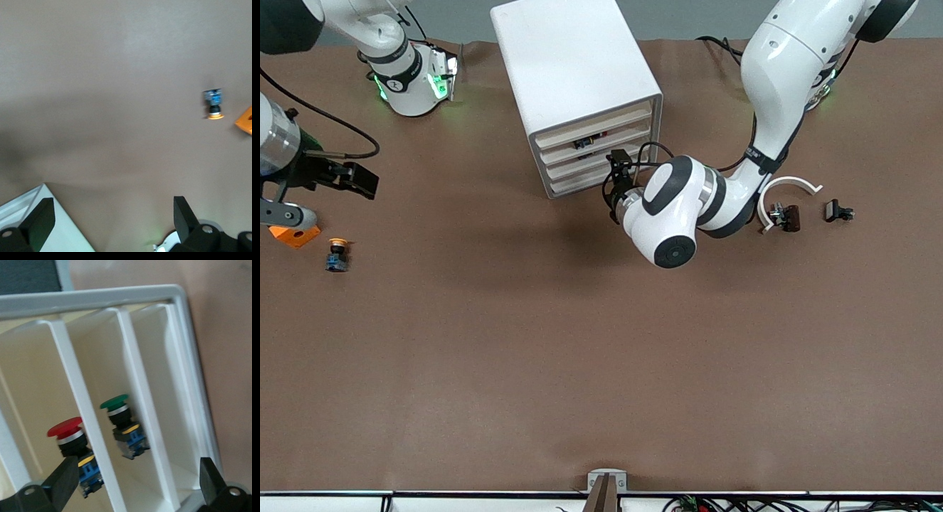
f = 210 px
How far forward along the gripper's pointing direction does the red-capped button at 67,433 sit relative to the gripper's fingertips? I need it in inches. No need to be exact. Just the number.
2
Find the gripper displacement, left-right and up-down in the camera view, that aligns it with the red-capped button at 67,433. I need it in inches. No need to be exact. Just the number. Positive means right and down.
[-3, 0]
